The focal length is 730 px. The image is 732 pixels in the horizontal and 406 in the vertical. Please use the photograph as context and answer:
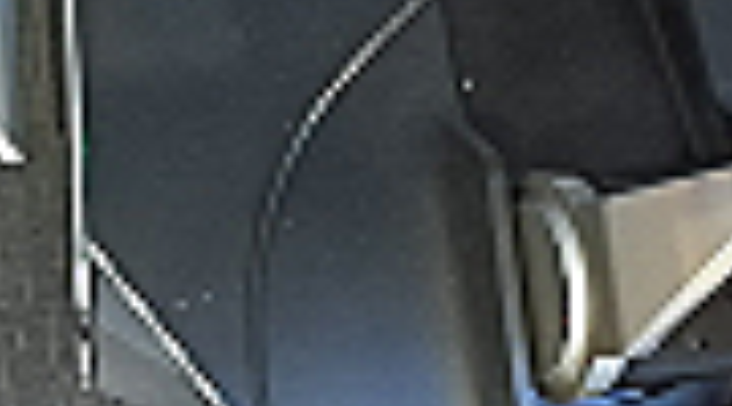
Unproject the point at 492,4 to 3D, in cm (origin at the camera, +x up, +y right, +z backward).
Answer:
(14.4, 9.3, -54.1)

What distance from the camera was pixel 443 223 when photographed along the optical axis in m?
0.433

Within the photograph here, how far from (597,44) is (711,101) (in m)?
0.091

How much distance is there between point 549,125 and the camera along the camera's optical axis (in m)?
0.504

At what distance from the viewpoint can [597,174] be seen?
0.496m

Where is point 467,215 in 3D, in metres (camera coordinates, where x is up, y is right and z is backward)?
(-0.007, 0.060, -0.424)

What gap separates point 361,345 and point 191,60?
0.193 m

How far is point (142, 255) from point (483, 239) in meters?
0.187

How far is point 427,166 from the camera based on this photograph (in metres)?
0.447

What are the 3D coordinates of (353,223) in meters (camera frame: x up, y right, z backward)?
(-0.012, -0.007, -0.426)

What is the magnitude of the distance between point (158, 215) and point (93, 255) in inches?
1.57

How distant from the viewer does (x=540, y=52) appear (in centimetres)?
53.1

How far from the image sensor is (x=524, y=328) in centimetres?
39.1

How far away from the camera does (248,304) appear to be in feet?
1.309

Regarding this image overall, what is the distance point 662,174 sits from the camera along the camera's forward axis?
0.507 m

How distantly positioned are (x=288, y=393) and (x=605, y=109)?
0.992ft

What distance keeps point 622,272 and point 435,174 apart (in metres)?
0.150

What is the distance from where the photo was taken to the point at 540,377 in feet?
1.262
